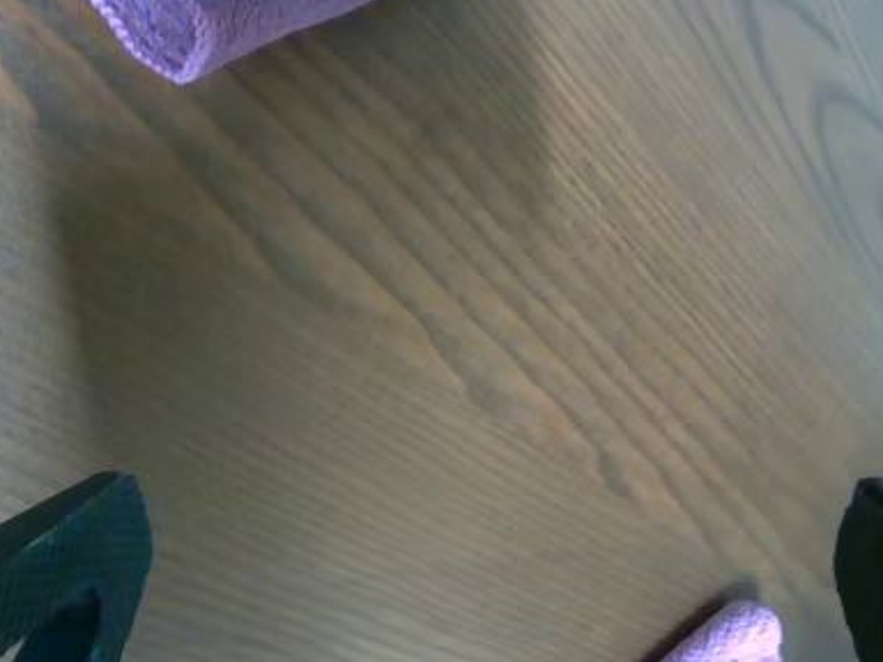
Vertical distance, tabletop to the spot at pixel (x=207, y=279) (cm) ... 0
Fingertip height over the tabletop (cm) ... 14
